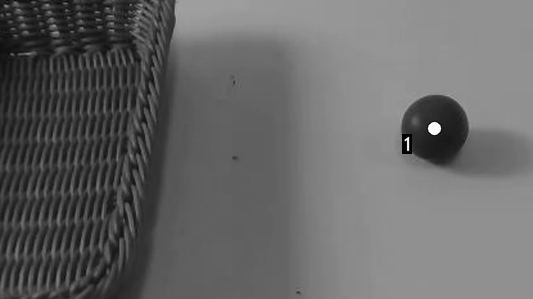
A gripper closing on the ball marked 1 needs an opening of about 1.8 in.
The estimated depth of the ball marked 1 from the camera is 20.0 in.
